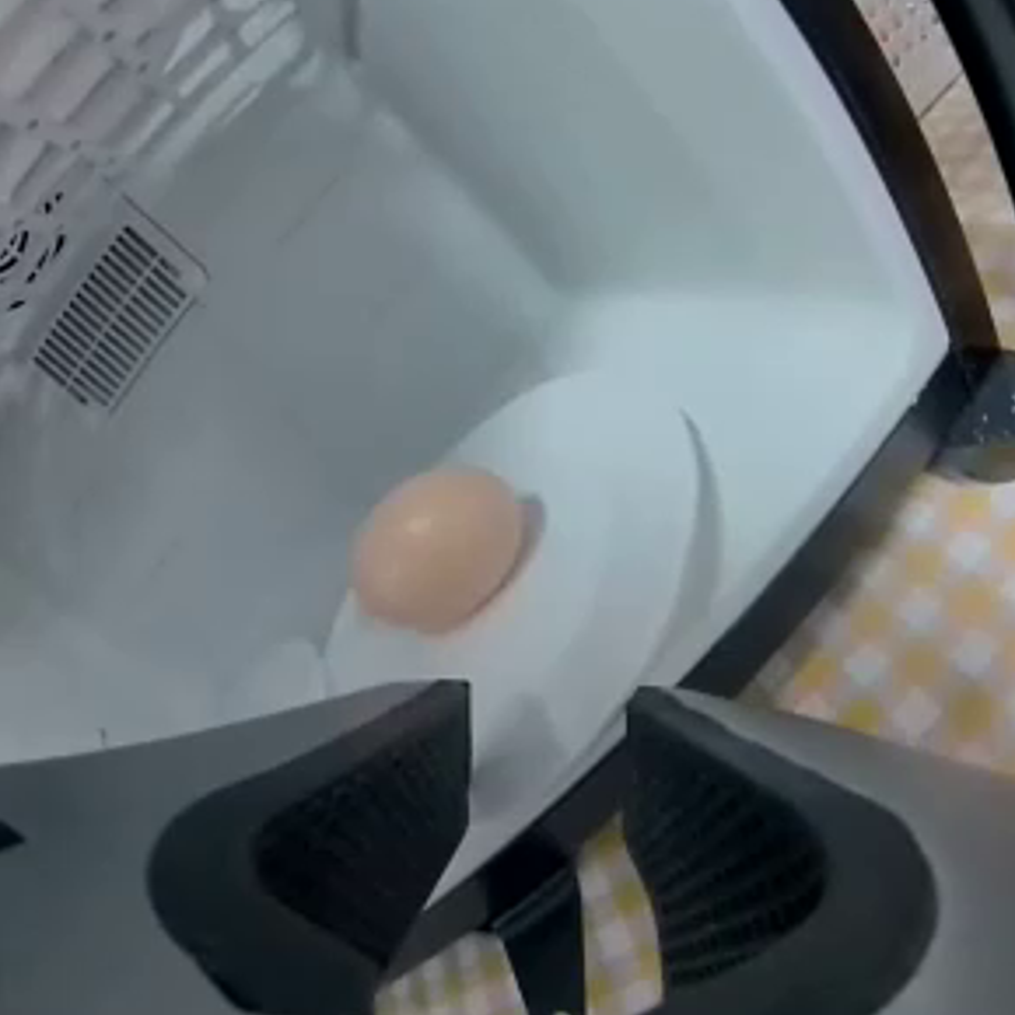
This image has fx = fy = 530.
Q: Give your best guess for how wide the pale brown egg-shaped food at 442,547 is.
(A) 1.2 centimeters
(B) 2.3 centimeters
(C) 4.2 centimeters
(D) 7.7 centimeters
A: C
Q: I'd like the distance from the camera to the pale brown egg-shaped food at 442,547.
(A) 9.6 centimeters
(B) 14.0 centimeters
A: B
